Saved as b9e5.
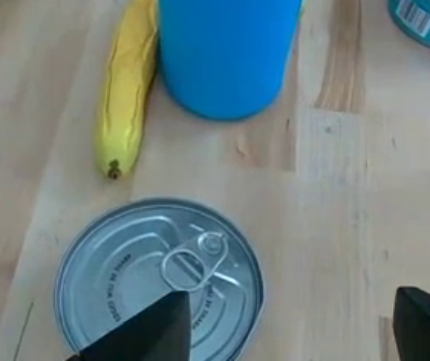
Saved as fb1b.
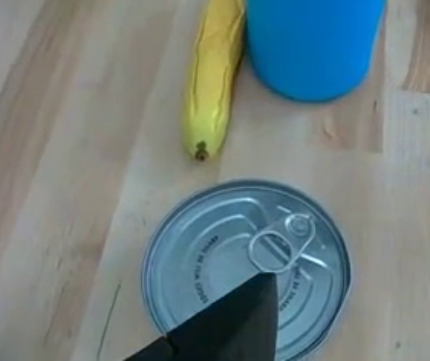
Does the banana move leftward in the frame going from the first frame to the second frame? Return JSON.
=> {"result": "no"}
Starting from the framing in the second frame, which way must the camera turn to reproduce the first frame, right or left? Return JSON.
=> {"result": "right"}
